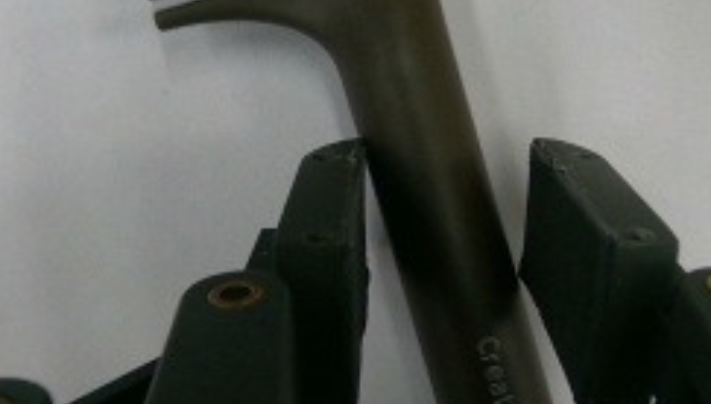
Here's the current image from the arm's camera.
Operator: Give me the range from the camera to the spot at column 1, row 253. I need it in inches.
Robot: 4.6 in.
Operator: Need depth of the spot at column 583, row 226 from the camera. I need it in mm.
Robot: Depth: 75 mm.
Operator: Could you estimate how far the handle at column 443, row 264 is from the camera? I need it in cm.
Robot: The handle at column 443, row 264 sits about 9.1 cm away.
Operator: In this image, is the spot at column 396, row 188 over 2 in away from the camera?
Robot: yep
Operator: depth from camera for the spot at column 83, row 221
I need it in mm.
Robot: It's about 115 mm away.
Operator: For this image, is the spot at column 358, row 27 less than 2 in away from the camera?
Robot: nope
